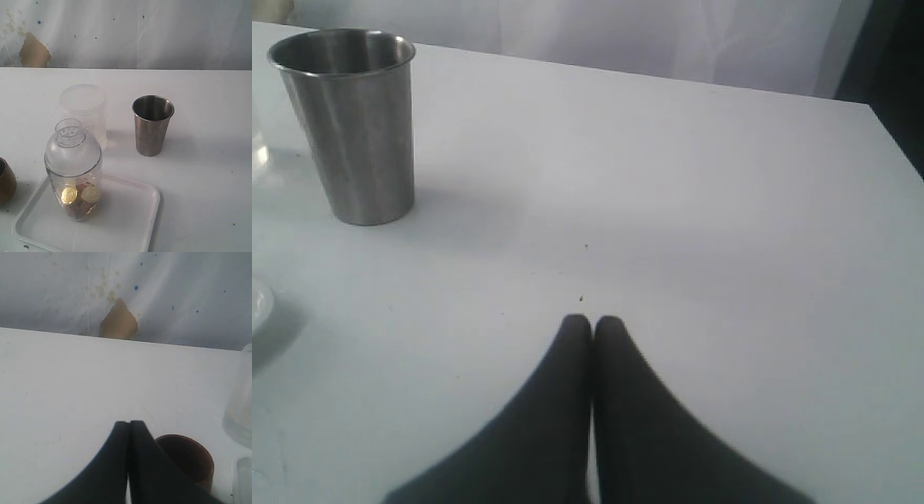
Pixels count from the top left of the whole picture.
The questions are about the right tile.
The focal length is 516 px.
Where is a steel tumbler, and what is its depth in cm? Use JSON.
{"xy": [352, 125], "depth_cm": 33.8}
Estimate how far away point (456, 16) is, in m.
0.75
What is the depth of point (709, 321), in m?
0.35
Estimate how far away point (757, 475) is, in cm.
6.3
